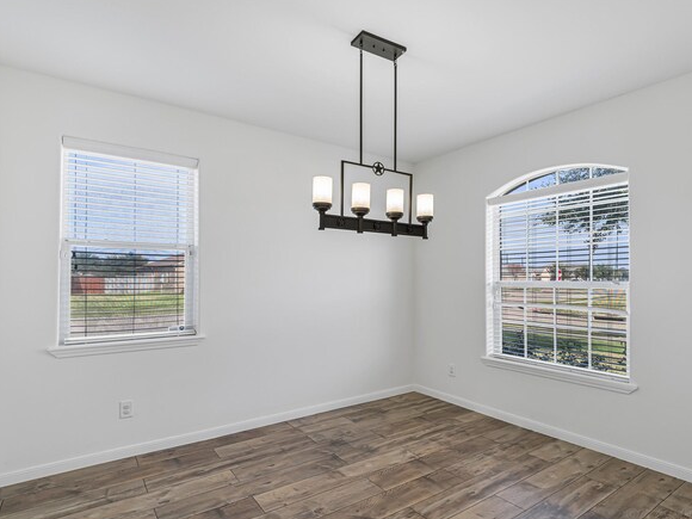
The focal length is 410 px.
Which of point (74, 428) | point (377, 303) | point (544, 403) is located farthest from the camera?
point (377, 303)

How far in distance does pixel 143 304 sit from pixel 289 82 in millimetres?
2010

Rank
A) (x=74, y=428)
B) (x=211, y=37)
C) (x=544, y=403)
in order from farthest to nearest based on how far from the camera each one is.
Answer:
(x=544, y=403), (x=74, y=428), (x=211, y=37)

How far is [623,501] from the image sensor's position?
7.97 ft

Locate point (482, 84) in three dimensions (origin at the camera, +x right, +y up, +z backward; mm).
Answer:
(970, 1242, -2924)

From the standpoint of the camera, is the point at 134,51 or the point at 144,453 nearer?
the point at 134,51

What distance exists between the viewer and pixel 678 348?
2.74m

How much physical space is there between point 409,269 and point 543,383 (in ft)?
6.20

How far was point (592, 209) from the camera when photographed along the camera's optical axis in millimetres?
3298

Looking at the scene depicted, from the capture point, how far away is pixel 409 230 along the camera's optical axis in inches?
105

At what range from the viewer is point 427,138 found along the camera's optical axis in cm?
404

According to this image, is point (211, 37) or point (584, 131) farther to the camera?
point (584, 131)

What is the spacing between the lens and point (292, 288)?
12.8 ft

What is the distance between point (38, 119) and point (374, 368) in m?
3.61

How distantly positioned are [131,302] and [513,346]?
11.1 feet

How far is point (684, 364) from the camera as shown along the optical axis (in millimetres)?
2712

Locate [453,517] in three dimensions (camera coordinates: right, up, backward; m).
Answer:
(0.62, -1.47, -2.29)

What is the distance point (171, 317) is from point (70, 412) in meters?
0.91

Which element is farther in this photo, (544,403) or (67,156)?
(544,403)

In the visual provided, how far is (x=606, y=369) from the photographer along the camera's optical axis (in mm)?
3173

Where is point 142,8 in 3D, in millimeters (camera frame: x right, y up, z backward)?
(-1048, 1290, -2156)

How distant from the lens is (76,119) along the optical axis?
294 cm

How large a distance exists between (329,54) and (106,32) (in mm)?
1267
